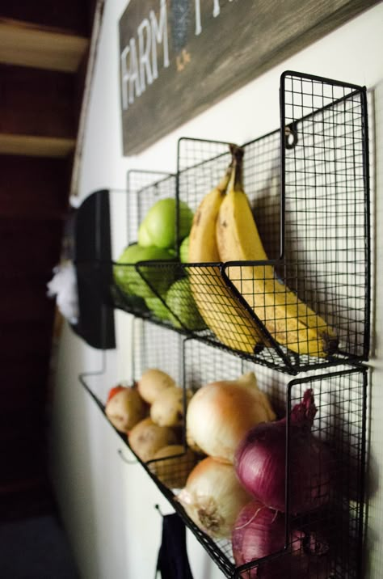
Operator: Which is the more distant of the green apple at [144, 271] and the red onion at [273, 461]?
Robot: The green apple.
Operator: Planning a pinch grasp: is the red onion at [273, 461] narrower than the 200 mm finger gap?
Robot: Yep.
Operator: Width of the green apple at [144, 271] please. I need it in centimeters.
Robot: About 6.9 cm.
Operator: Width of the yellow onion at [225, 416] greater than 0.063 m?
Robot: Yep.
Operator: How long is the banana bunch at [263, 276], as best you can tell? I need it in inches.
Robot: About 7.3 in.
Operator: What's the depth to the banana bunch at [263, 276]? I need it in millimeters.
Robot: About 619 mm.
